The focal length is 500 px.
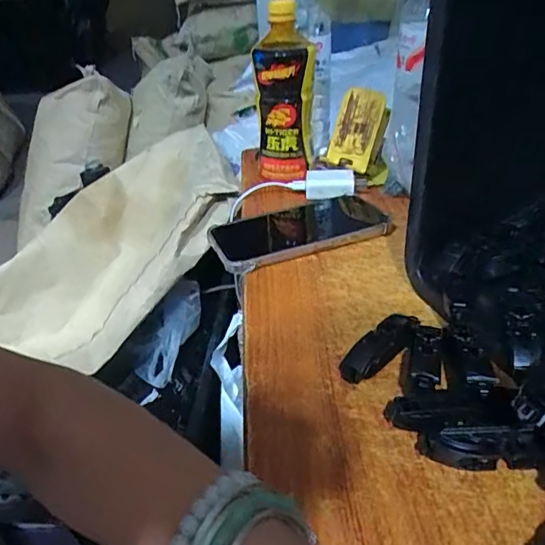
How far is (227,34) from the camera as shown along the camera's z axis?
1683 mm

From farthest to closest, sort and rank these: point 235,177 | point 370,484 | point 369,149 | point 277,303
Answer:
point 235,177
point 369,149
point 277,303
point 370,484

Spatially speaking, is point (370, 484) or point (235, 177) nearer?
point (370, 484)

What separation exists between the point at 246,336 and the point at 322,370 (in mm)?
66

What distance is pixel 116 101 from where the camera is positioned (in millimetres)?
1383

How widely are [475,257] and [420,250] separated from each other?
0.04 m

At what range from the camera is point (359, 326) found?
1.227 feet

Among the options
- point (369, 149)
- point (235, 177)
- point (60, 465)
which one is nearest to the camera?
point (60, 465)

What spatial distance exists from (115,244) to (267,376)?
0.56 metres

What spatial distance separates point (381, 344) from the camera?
339mm

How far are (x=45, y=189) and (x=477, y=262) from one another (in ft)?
4.58

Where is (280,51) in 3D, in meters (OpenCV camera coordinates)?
(0.008, -0.232, 0.528)

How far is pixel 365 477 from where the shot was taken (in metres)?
0.27

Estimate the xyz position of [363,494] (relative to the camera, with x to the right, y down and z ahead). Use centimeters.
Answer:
(4.7, 11.5, 26.2)

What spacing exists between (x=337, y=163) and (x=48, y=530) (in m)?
0.60

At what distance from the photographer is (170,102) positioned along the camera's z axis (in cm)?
135.0

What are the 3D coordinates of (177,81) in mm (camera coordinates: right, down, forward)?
(-251, -503, 1322)

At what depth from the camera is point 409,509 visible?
25.4 centimetres

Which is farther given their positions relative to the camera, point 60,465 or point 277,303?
point 277,303

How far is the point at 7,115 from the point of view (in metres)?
2.55

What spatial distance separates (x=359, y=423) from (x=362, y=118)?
0.38 m

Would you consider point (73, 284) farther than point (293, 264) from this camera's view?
Yes

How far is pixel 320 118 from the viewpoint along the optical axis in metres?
0.65
